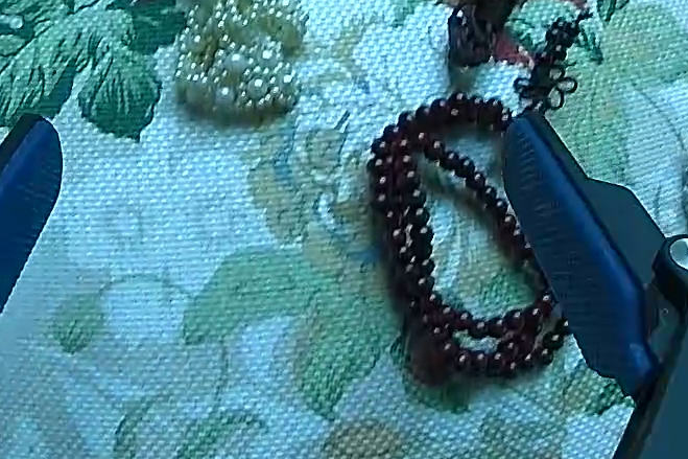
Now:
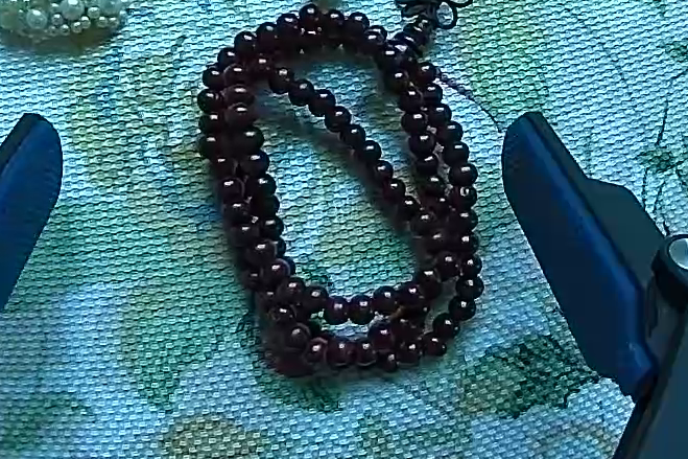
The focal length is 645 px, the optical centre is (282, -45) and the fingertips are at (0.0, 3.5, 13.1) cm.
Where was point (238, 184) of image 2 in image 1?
[403, 233]
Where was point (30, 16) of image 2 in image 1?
[219, 94]
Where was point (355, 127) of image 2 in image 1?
[488, 187]
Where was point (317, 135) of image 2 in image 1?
[456, 193]
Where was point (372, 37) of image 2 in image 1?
[504, 117]
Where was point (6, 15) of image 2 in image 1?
[196, 92]
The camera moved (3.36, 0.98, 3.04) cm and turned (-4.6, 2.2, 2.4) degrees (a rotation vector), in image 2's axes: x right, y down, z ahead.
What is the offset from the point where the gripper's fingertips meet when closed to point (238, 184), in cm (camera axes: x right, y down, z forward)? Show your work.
Same point in image 1: (403, 233)
Lens distortion: too large to triangulate
Estimated depth ≈ 11.6 cm
Right of the camera ≈ -0.8 cm
Down from the camera ≈ 4.3 cm
Offset = (right, down, depth) − fingertips = (-0.8, 4.3, 11.6) − (0.0, 3.5, 13.1) = (-0.8, 0.8, -1.5) cm
Would closing now pinch that exact spot? yes
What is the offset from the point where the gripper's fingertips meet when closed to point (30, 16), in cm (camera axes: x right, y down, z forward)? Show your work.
Same point in image 1: (219, 94)
Lens distortion: too large to triangulate
Estimated depth ≈ 13.1 cm
Right of the camera ≈ -5.4 cm
Down from the camera ≈ 1.3 cm
Offset = (right, down, depth) − fingertips = (-5.4, 1.3, 13.1) − (0.0, 3.5, 13.1) = (-5.4, -2.2, 0.0) cm
Would closing now pinch that exact spot? no
